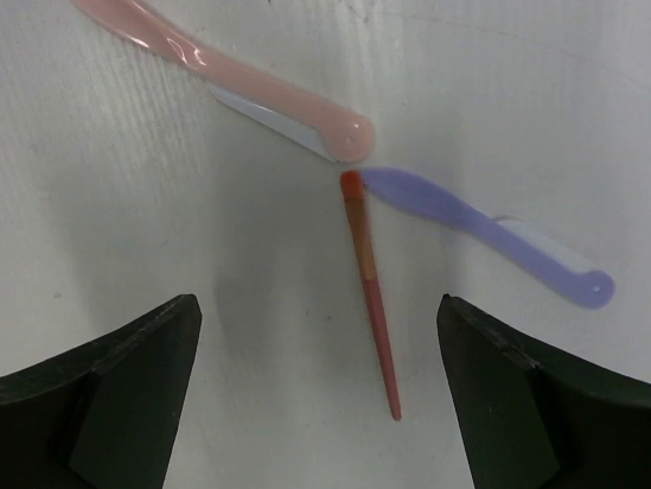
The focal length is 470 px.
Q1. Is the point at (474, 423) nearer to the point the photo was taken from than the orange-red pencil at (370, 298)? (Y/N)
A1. Y

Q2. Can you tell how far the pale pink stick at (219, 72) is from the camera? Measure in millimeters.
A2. 138 mm

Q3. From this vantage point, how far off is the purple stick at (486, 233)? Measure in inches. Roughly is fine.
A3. 6 in

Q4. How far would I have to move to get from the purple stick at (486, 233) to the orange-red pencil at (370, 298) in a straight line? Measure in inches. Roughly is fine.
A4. 2 in

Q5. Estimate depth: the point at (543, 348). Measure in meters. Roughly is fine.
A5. 0.10 m

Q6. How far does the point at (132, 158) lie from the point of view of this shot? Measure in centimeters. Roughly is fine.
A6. 15 cm

